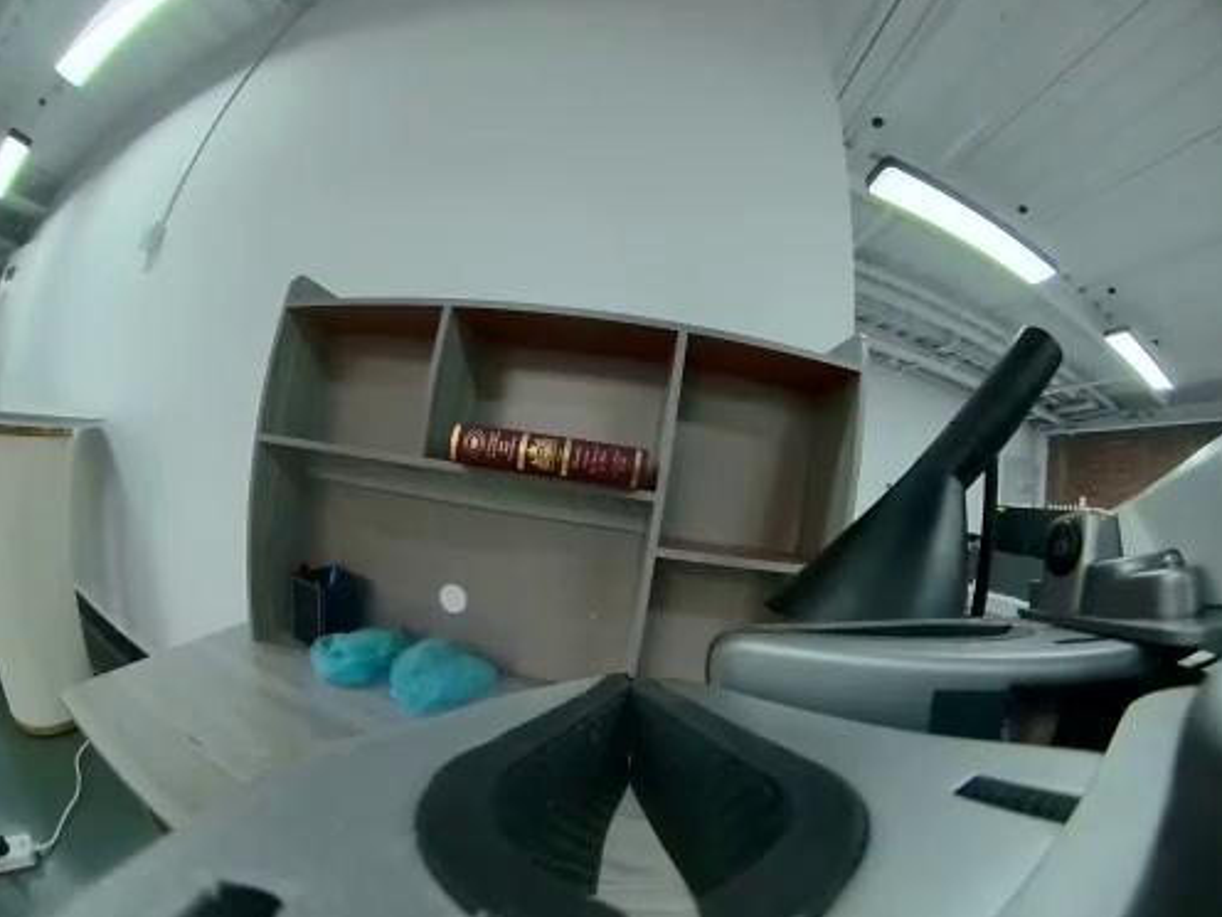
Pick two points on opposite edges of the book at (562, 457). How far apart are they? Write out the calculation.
True span ≈ 22.5 cm
Opposite edges: (449, 441), (651, 471)
Apparent span = sqrt((651 - 449)^2 + (471 - 441)^2) = 204 px
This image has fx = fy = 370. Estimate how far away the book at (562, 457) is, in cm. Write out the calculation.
Depth = focal length * true span / apparent span = 370 * 22.5 / 204 = 40.8 cm
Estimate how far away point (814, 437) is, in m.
0.550
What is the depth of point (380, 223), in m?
0.548
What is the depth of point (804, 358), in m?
0.438
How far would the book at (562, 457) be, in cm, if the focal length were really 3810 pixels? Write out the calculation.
Depth = focal length * true span / apparent span = 3810 * 22.5 / 204 = 420.2 cm
